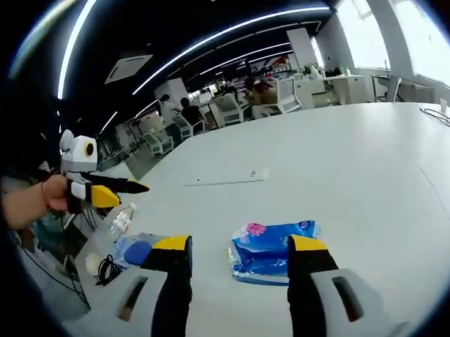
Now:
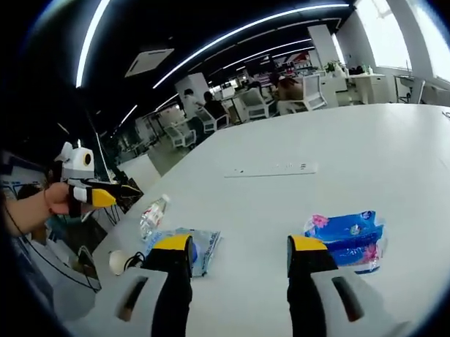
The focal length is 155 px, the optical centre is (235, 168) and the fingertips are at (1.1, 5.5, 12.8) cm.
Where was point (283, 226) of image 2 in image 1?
[225, 233]
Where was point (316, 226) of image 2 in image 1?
[250, 234]
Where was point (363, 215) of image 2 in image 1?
[300, 224]
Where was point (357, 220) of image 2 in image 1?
[293, 230]
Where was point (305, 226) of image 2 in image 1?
[235, 235]
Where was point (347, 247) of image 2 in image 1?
[277, 257]
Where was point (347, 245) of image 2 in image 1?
[277, 256]
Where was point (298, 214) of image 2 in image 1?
[240, 222]
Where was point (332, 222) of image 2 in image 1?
[269, 231]
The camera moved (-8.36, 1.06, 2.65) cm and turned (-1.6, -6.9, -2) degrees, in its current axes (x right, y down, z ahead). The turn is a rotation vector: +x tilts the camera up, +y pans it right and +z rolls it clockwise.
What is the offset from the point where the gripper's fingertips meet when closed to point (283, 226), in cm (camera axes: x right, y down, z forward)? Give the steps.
Match in image 1: (225, 233)
Lens distortion: too large to triangulate
Depth ≈ 27.0 cm
Right of the camera ≈ 9.1 cm
Down from the camera ≈ 11.2 cm
Offset = (right, down, depth) − fingertips = (9.1, 11.2, 27.0) − (1.1, 5.5, 12.8) = (8.0, 5.7, 14.2) cm
Is that point where the fingertips would close? no
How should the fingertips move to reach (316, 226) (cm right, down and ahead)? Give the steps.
Match in image 1: (250, 234)
Lens distortion: too large to triangulate
Depth ≈ 22.5 cm
Right of the camera ≈ 13.8 cm
Down from the camera ≈ 10.0 cm
Offset = (right, down, depth) − fingertips = (13.8, 10.0, 22.5) − (1.1, 5.5, 12.8) = (12.7, 4.5, 9.7) cm
Is that point where the fingertips would close? no
